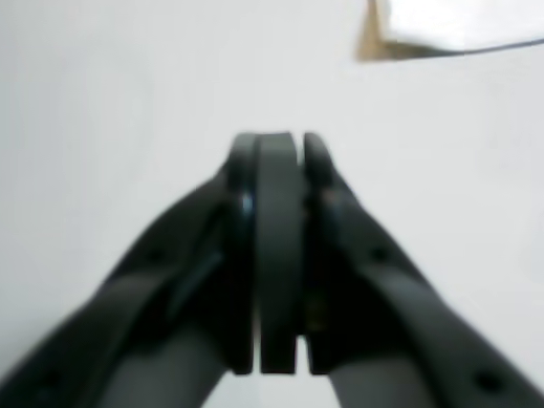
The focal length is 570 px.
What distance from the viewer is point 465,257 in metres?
0.185

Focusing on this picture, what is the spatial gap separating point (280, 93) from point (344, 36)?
35 millimetres

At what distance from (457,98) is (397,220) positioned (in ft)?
0.167

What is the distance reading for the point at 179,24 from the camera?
0.848 feet

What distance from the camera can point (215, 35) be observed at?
0.818 ft

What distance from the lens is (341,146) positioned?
0.210 metres

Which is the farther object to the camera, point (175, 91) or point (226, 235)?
point (175, 91)

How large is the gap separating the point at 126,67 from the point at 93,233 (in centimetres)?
7.9

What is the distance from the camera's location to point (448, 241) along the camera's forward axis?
187 mm

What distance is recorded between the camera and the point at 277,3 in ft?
0.802

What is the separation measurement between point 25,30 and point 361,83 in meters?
0.180

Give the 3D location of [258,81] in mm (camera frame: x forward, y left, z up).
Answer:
(234, 6, 50)

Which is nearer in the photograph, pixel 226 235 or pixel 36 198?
pixel 226 235

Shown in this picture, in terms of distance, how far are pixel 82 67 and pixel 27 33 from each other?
45mm

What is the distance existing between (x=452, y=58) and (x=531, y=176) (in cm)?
5.4

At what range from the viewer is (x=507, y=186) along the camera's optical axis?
18.8 centimetres

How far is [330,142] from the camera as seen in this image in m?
0.212

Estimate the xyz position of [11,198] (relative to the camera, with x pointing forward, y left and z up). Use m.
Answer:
(0.255, 0.116, 0.002)

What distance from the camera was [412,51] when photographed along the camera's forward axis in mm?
216

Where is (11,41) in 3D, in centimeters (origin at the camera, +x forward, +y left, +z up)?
(29.0, 13.3, 8.3)

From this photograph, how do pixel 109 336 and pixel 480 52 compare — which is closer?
pixel 109 336
